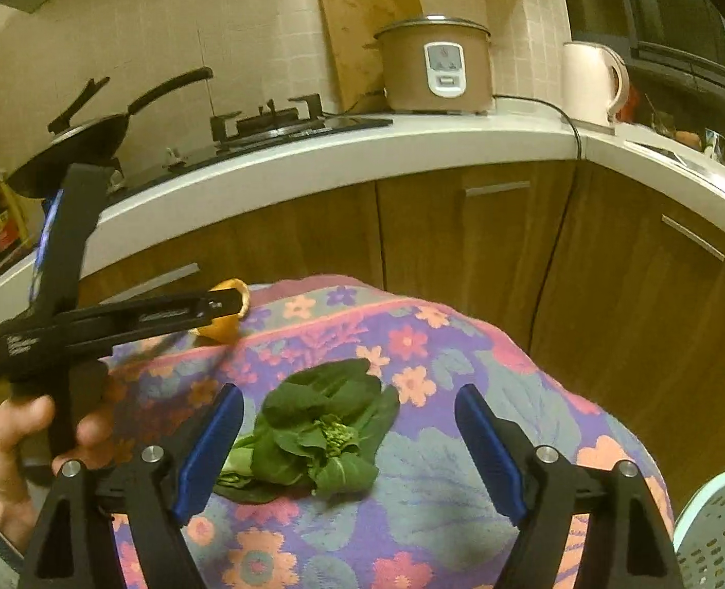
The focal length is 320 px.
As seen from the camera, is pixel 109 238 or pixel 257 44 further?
pixel 257 44

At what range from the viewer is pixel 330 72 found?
2.415ft

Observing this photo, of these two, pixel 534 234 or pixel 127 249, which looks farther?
pixel 534 234

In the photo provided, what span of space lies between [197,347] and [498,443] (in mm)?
237

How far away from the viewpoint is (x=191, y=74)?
395 mm

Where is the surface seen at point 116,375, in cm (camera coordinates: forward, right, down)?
(21.8, -22.4, 7.1)

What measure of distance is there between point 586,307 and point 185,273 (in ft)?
2.457

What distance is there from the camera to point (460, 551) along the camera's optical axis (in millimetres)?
102

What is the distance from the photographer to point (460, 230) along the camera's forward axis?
0.456m

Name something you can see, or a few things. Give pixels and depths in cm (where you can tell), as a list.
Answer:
- gas hob (271, 119): 50.3 cm
- wok (75, 135)
- cloth (456, 345): 20.2 cm
- peel (225, 330): 22.8 cm
- kettle (590, 78)
- white counter (353, 150): 32.4 cm

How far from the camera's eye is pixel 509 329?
649mm

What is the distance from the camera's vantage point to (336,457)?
121 mm

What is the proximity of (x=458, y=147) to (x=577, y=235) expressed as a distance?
0.386 meters

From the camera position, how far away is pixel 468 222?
1.490 feet

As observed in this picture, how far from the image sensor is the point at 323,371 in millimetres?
148

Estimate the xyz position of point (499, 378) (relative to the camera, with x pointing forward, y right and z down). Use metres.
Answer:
(0.175, 0.084, 0.050)

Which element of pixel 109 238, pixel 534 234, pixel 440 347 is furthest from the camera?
pixel 534 234

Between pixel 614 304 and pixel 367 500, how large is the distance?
2.112ft
